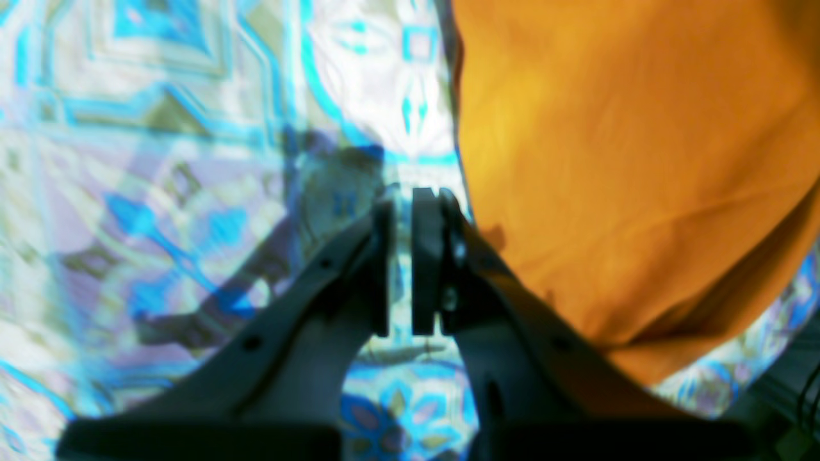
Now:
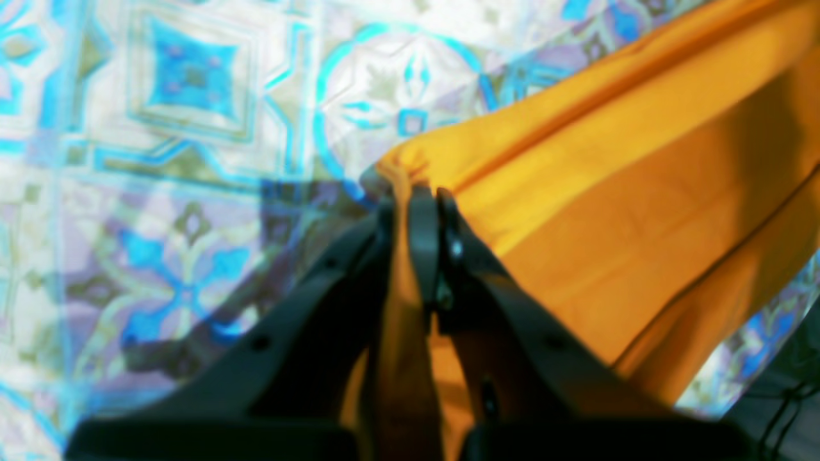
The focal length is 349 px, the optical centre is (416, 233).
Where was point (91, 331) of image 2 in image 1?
[95, 305]
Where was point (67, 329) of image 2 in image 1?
[70, 303]
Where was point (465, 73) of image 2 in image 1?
out of view
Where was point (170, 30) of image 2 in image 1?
out of view
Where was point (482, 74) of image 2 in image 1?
out of view
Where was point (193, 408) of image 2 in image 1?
on the gripper
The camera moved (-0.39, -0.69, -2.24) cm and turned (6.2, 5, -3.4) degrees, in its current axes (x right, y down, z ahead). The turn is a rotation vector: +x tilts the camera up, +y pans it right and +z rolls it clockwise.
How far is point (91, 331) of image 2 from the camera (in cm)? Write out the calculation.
Same point in image 1: (95, 305)
Lens distortion: small
With the camera's turn undone = (95, 305) rotated by (-6.2, -5, 3.4) degrees = (18, 331)
Disparity in x = 18 − 91 = -73 px
Pixels from centre = 18 − 416 = -398 px
Depth = (focal length × move right − pixels from centre × move ahead) ÷ disparity = (349 × (-0.39) − (-398) × (-2.24)) ÷ (-73) = (-136.11 − 891.52) ÷ (-73) = -1027.63 ÷ (-73) = 14.1 cm
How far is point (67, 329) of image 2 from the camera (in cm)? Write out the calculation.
Same point in image 1: (70, 303)
Lens distortion: small
With the camera's turn undone = (70, 303) rotated by (-6.2, -5, 3.4) degrees = (-13, 328)
Disparity in x = -13 − 67 = -80 px
Pixels from centre = -13 − 416 = -429 px
Depth = (focal length × move right − pixels from centre × move ahead) ÷ disparity = (349 × (-0.39) − (-429) × (-2.24)) ÷ (-80) = (-136.11 − 960.96) ÷ (-80) = -1097.07 ÷ (-80) = 13.7 cm
